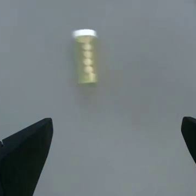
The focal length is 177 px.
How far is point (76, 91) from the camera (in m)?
0.235
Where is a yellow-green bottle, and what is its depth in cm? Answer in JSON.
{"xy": [85, 57], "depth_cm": 22.3}
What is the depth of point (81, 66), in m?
0.229
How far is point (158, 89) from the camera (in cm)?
22.3
